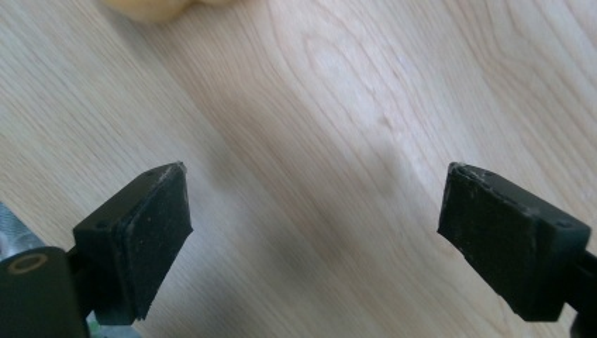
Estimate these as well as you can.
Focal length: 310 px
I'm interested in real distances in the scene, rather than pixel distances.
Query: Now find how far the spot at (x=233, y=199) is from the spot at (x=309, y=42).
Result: 6.3 centimeters
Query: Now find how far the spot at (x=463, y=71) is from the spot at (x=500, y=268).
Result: 7.2 centimeters
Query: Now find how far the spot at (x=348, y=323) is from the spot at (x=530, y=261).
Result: 8.1 centimeters
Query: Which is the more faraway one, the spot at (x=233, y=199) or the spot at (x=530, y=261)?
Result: the spot at (x=233, y=199)
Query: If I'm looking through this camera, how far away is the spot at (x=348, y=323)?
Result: 12.5 centimeters
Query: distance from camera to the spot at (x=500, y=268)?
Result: 7.1 centimeters
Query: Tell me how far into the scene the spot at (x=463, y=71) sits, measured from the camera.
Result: 11.0 centimeters
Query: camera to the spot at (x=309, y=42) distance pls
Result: 10.8 centimeters
